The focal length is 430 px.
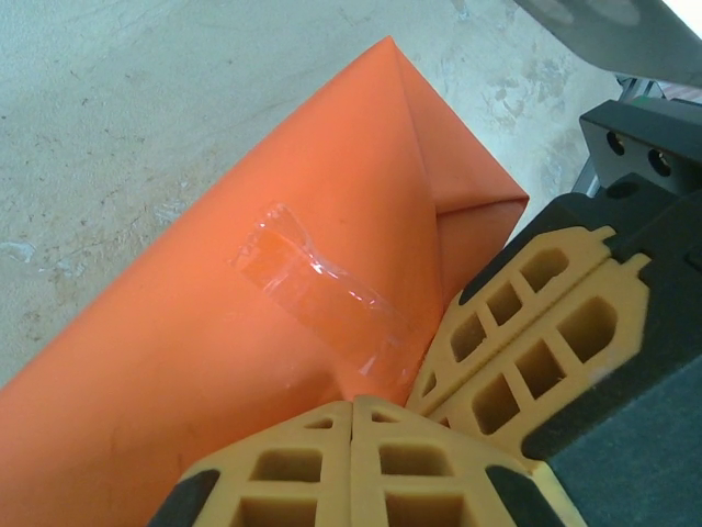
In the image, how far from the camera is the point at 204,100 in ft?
0.814

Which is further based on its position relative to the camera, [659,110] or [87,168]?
[87,168]

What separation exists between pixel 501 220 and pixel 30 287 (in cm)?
20.3

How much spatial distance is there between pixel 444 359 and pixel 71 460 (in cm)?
7.6

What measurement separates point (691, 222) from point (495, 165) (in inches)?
2.44

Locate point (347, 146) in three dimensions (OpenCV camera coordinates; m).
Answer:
(0.000, -0.027, 0.102)

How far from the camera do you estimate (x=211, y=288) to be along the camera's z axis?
0.082 m

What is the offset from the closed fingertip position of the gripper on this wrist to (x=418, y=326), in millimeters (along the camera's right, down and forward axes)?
(17, -18, 12)

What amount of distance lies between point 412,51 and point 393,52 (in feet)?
0.839

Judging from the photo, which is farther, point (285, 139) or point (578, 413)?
point (285, 139)

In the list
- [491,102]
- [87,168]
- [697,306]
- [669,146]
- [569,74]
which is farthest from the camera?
[569,74]

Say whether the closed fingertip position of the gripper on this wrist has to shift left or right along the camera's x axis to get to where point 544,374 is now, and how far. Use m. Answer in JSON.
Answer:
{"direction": "right", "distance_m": 0.038}

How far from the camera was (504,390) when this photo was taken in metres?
0.086

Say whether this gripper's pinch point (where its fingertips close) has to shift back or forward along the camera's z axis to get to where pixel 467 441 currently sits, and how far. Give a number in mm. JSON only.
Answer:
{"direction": "back", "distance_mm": 23}

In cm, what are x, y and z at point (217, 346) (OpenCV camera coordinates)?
(-2.5, 1.6, 8.1)

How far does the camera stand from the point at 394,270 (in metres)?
0.103

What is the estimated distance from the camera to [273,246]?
89 mm

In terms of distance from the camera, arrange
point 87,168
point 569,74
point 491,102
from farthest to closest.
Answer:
point 569,74 > point 491,102 > point 87,168

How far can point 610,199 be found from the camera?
0.297 ft

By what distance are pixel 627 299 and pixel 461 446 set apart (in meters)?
0.037

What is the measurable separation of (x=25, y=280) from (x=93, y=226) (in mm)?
38

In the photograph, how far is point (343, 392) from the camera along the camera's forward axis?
94 millimetres

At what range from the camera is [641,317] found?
6.8cm

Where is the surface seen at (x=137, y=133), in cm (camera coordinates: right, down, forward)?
(-11.2, -6.8, 22.7)

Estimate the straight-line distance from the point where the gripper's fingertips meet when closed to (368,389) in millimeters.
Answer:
7

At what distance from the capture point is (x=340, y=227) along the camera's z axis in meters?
0.097

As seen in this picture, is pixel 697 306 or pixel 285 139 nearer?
pixel 697 306
